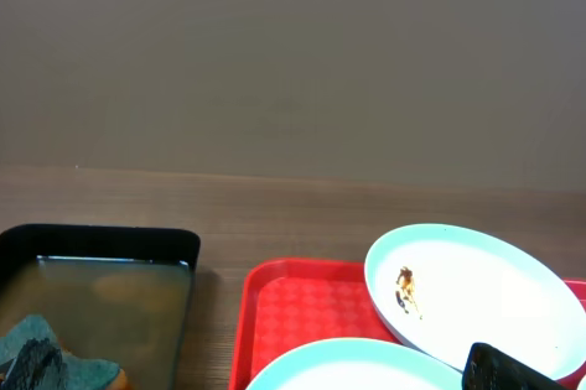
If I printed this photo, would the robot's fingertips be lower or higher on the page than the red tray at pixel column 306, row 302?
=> lower
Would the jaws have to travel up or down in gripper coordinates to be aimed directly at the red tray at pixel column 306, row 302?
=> down
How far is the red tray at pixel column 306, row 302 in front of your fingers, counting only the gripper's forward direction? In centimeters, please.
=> approx. 22.5 centimeters
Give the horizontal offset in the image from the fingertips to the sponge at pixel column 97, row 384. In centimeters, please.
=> 10.2 centimeters to the left
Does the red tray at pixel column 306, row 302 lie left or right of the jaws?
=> right
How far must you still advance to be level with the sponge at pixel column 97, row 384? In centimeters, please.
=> approx. 10.6 centimeters
